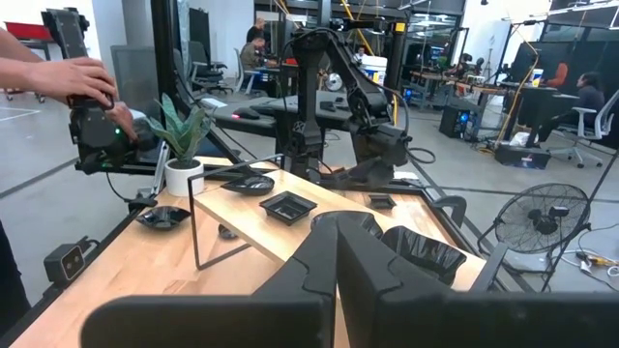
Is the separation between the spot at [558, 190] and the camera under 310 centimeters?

yes

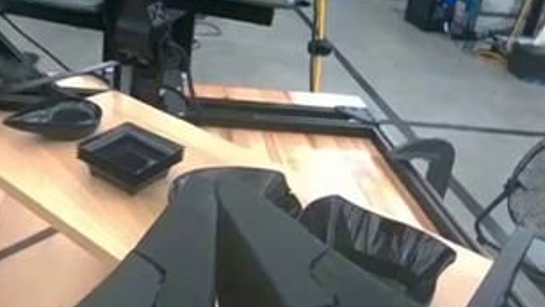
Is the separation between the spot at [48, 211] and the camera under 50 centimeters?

yes

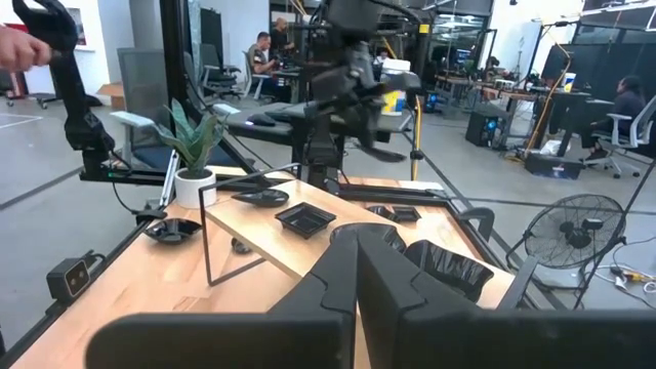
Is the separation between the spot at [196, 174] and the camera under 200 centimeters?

yes

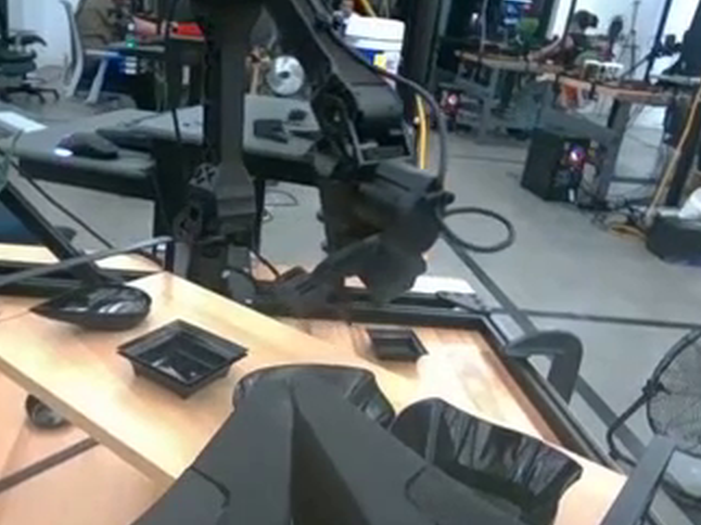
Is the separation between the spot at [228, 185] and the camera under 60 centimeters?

no

